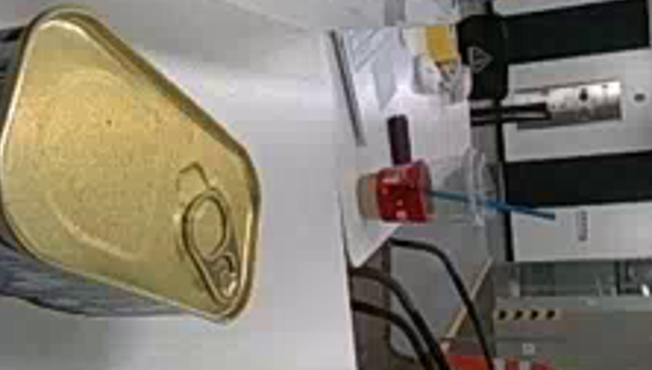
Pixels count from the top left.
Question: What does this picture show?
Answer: A gold-topped tin with a ring pull sits on a white surface, with a clear cup with a red sleeve and a blue straw, black cables and equipment in the background, and the view is turned on its side.

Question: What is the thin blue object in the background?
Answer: A drinking straw

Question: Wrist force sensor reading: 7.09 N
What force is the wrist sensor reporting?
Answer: The wrist sensor is reporting 7.09 N.

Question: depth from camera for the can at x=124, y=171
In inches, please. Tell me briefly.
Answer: Looking through the camera, the can at x=124, y=171 is about 6.0 inches away.

